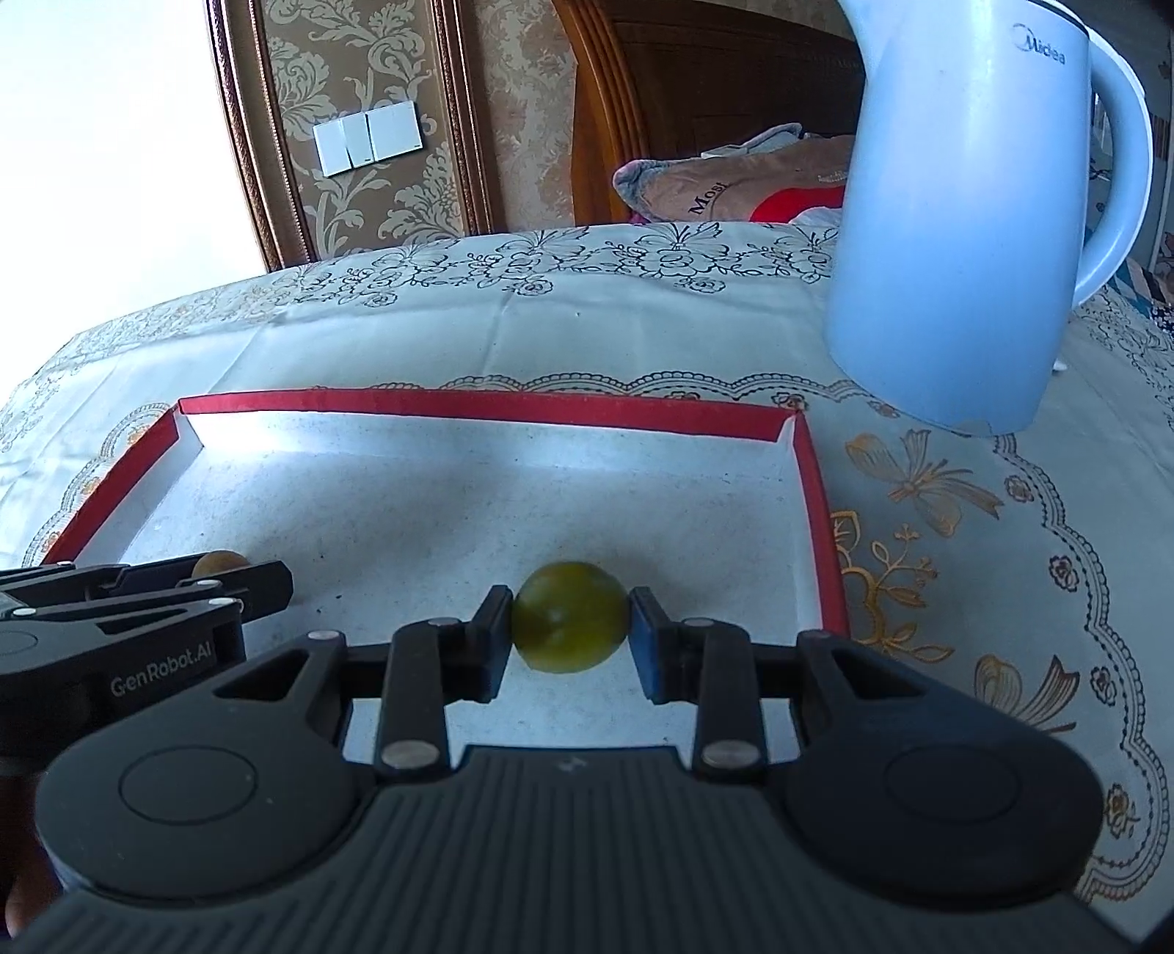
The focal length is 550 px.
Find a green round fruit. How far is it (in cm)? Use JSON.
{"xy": [569, 621], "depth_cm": 12.4}
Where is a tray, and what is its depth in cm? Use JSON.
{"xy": [397, 505], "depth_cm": 22.0}
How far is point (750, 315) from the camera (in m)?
0.32
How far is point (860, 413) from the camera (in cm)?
24.2
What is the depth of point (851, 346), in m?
0.26
